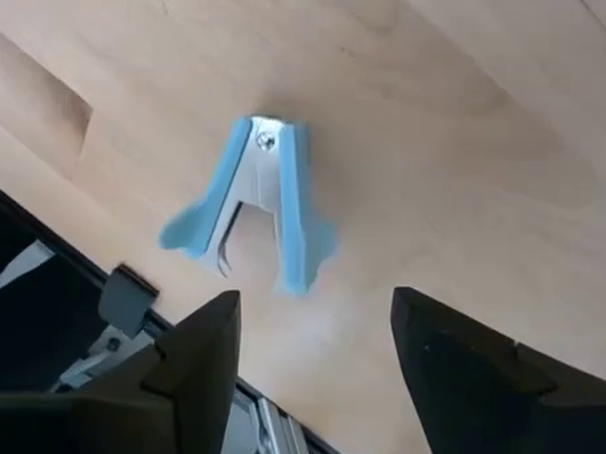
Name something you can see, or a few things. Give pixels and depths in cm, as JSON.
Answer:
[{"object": "light blue stapler remover", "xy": [252, 197], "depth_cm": 13.1}]

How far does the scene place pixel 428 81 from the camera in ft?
0.357

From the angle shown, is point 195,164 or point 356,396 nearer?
point 195,164

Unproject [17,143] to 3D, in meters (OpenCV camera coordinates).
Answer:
(-0.129, -0.038, 0.186)

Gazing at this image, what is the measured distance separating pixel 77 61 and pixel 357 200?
0.355ft

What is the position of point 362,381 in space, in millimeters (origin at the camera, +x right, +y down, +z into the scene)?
(26, 68, 192)

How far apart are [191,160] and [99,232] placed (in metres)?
0.082

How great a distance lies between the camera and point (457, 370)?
0.250 feet

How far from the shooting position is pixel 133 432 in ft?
0.145

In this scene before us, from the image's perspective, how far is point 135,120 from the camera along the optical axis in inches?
5.98

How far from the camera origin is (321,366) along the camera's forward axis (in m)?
0.197

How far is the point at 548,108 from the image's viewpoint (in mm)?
103

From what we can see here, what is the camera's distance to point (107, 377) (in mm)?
60

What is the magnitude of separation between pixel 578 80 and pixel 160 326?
21.2cm

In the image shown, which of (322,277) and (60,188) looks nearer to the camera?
(322,277)

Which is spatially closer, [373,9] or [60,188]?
[373,9]

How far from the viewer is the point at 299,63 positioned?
0.118 meters

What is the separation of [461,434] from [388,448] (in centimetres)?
16.2
